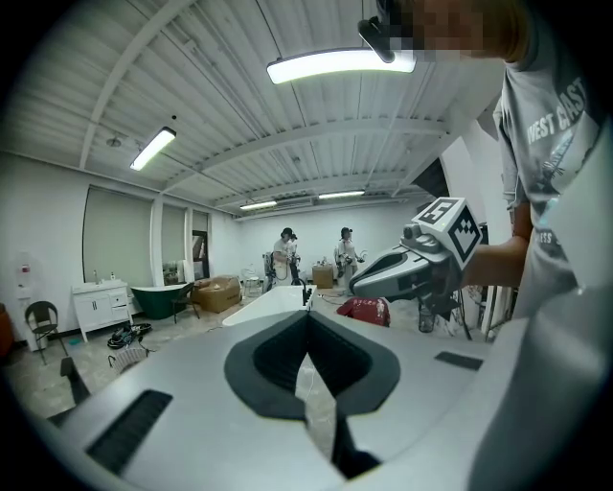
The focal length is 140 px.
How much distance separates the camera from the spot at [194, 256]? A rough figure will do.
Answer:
389 centimetres
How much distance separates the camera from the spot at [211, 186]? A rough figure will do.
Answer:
315 centimetres
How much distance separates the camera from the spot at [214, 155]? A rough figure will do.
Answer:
205 centimetres
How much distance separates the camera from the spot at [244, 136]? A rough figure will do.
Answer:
177 centimetres
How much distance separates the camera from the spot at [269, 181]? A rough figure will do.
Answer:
340 centimetres
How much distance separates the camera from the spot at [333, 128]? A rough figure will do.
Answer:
164 centimetres
